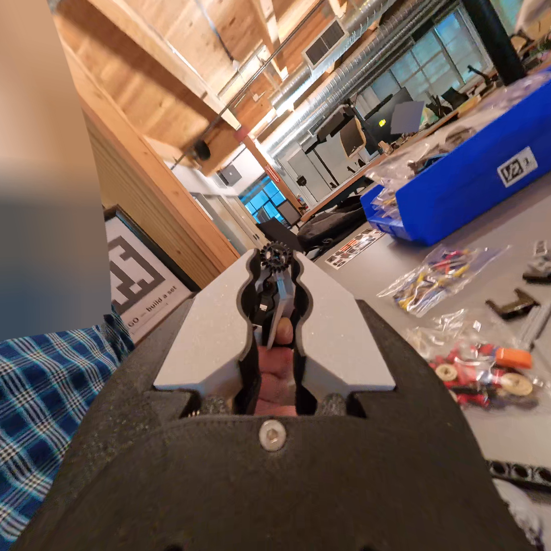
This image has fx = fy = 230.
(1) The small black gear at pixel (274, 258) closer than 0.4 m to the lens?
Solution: yes
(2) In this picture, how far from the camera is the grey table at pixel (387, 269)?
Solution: Roughly 385 mm from the viewpoint.
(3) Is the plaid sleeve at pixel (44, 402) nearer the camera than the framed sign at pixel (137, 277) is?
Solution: yes
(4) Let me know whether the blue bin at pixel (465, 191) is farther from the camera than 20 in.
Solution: no
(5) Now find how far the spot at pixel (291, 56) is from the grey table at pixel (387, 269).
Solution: Looks like 5730 mm.
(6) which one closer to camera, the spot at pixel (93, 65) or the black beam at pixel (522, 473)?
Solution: The black beam at pixel (522, 473) is nearer the lens.
